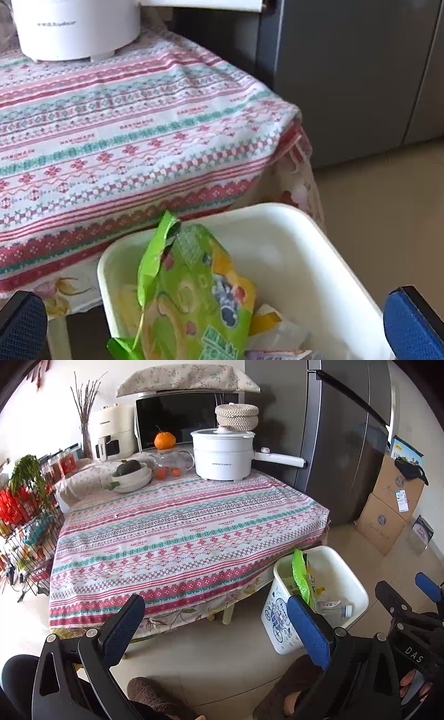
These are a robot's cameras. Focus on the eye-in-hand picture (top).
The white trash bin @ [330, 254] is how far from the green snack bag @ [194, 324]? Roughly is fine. around 15 centimetres
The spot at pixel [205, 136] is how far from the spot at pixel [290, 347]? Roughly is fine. around 26 centimetres
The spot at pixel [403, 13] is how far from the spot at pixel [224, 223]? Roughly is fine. around 59 centimetres
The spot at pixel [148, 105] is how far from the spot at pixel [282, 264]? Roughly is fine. around 25 centimetres
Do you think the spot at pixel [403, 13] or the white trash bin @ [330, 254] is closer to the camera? the white trash bin @ [330, 254]
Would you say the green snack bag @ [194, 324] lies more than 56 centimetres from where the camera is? no
